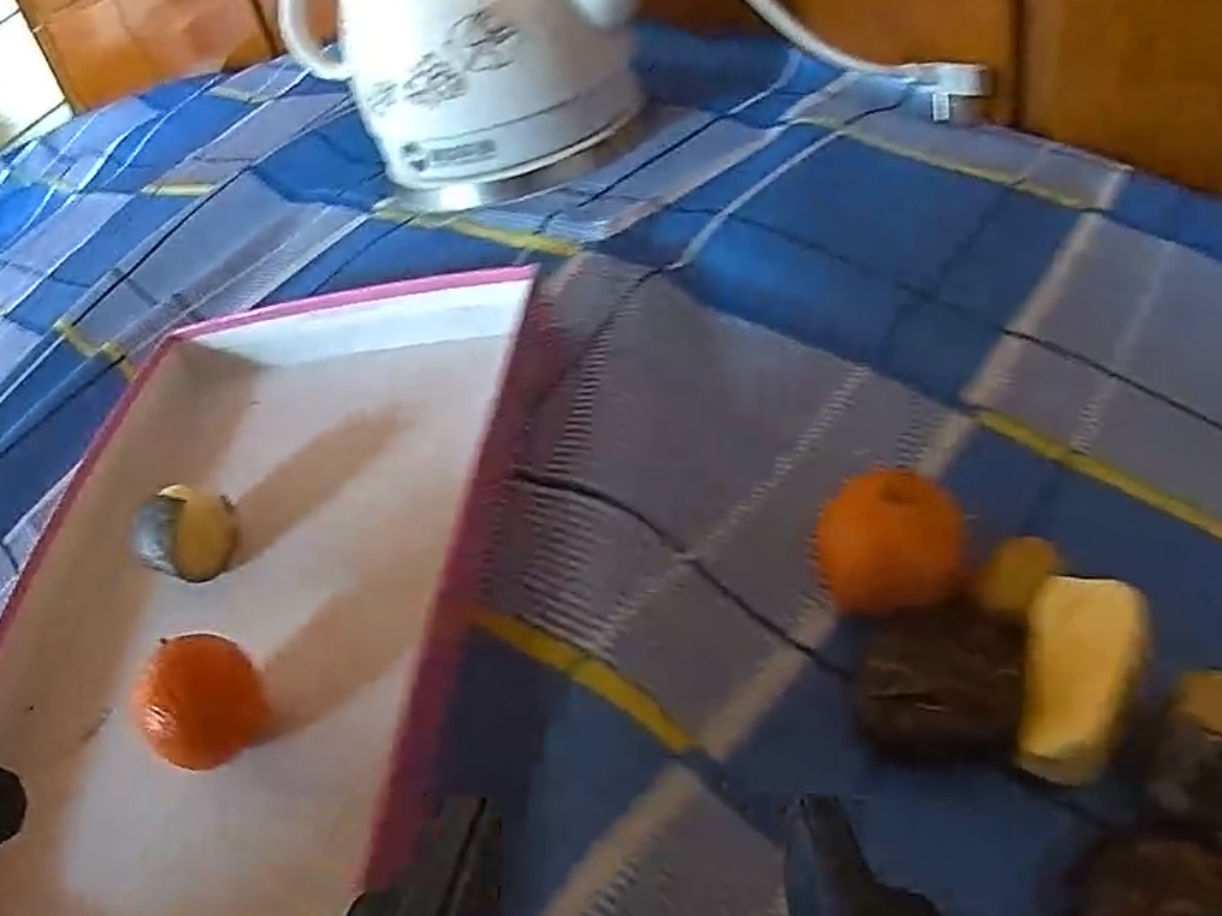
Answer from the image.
**If sunlight bounced off a mirror at the orange located at (x=891, y=537) and landed on the white kettle, which way in the frame would the reflected light travel, left or right?**
left

**If something is placed just right of the orange located at (x=891, y=537) in the picture, is it on the side of the orange located at (x=891, y=537) that faces the white kettle?**
no

**Using a camera frame where z increases straight out from the lens, is the z value of the white kettle larger than that of the orange located at (x=891, y=537)?**
yes

**Switching sharp focus from the white kettle to the orange located at (x=891, y=537), should the focus distance move nearer or farther?**
nearer

**Counting pixel rows from the top of the image, which of the orange located at (x=891, y=537) or the white kettle has the lower row index?**
the white kettle

**The tray located at (x=357, y=422) gets reached by a sideways scan starting at the image centre if the scan goes which way, right or left?**
left

